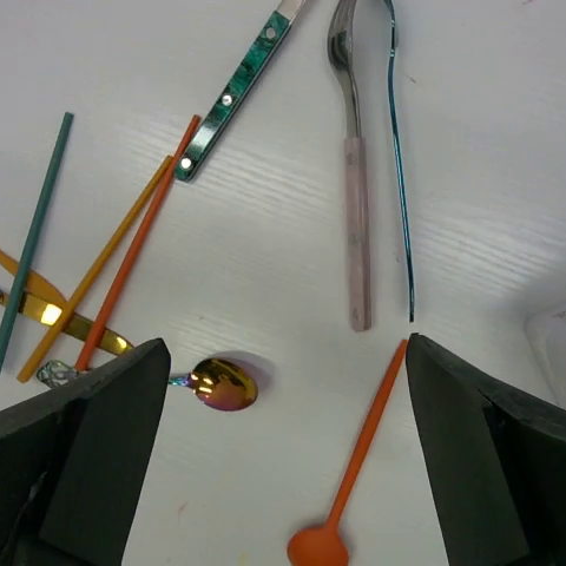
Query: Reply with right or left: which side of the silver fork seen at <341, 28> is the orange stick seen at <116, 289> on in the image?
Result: left
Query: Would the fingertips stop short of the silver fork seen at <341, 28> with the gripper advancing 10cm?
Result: yes
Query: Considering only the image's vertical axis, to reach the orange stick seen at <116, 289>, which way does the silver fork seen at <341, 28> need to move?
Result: down
